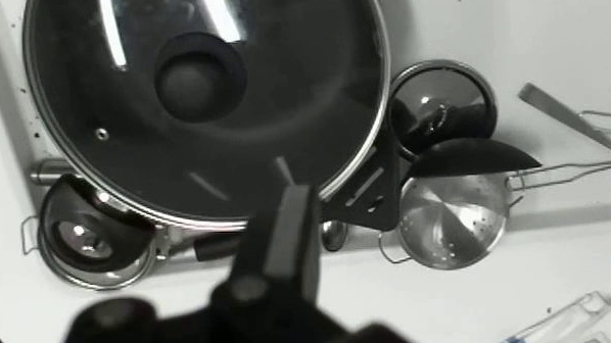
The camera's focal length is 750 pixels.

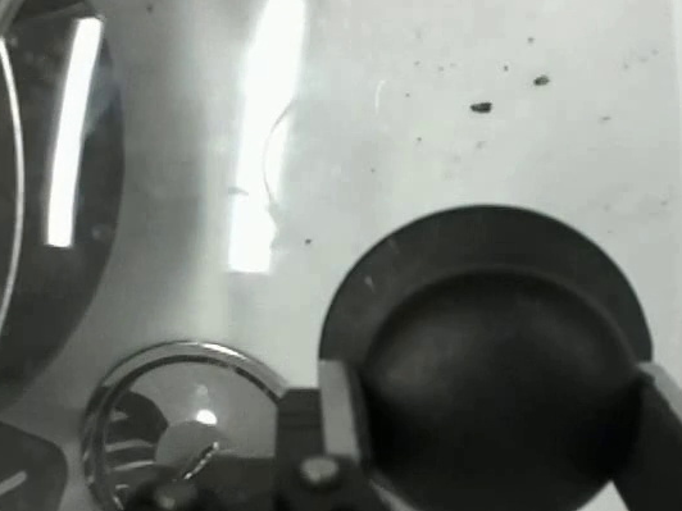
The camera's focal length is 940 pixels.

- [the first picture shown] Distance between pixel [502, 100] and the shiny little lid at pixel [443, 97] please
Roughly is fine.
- 2 inches or so.
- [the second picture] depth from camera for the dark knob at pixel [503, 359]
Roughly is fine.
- 6 inches or so.
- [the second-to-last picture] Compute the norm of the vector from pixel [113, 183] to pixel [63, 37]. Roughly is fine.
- 4 inches
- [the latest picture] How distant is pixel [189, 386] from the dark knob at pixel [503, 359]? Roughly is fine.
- 9 inches or so.
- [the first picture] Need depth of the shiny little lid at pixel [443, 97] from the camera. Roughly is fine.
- Estimated at 24 inches.
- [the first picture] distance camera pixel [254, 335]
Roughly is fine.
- I'd say 4 inches.
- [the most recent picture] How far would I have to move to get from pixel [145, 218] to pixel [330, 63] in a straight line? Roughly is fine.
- I get 4 inches.
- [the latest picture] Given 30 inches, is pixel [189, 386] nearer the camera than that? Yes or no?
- Yes
